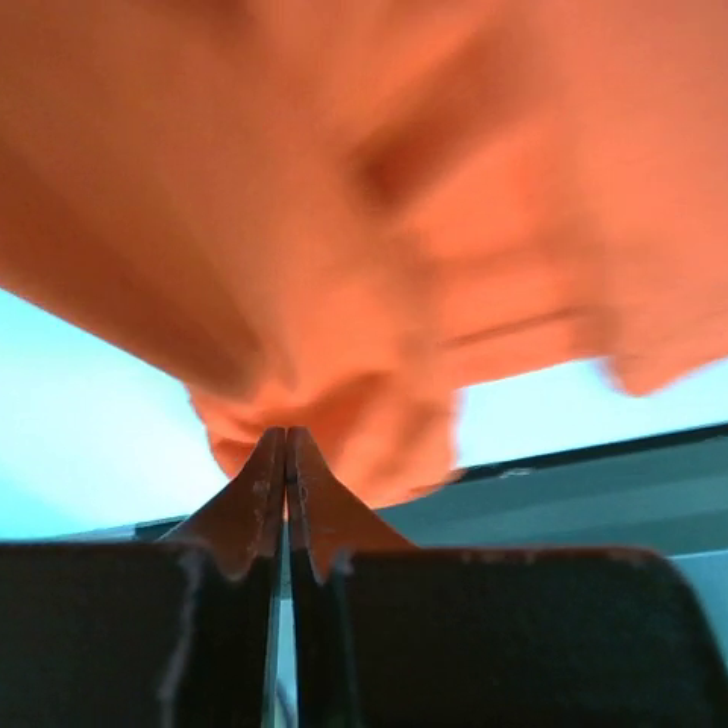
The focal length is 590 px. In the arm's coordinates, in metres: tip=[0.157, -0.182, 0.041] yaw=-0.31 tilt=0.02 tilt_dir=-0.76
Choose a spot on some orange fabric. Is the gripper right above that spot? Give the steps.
Orange fabric: pixel (338, 211)
Where the gripper would land: (282, 356)
Error right in the image: about 0.013 m
Error up in the image: about 0.045 m
Image right, in the arm's axes = (cos(yaw), sin(yaw)) = (cos(-0.31), sin(-0.31)) = (0.952, -0.305)
Image up, in the arm's axes = (-sin(yaw), cos(yaw)) = (0.305, 0.952)
Move = error right * image right + error up * image up = 0.013 * (0.952, -0.305) + 0.045 * (0.305, 0.952) = (0.026, 0.039) m
Goal = tip + move = (0.157, -0.182) + (0.026, 0.039) = (0.183, -0.143) m
Distance to move = sqrt(0.026^2 + 0.039^2) = 0.047 m
Lined up (within 0.02 m)? 0.047 >= 0.02, so no
